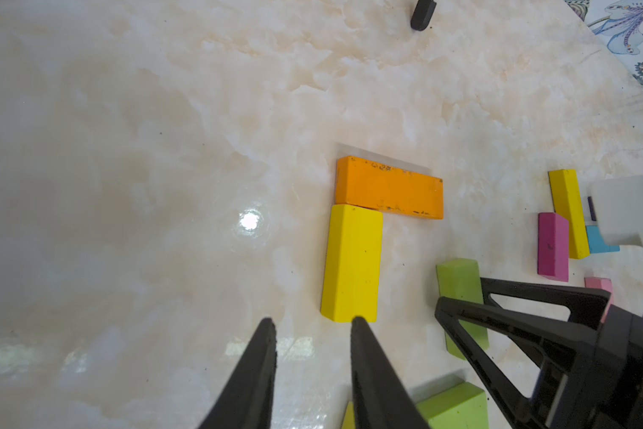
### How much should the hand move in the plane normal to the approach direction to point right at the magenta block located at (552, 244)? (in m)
right: 0.235 meters; down: 0.097 meters

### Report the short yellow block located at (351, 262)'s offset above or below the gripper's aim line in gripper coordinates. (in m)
down: 0.027 meters

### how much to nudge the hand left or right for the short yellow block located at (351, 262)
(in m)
right: 0.021 meters

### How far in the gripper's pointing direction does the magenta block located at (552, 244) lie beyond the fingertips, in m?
0.159 meters

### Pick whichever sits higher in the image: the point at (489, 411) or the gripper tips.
the gripper tips

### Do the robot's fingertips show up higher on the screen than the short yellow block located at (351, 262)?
no

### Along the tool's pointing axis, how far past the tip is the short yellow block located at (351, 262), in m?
0.061 meters

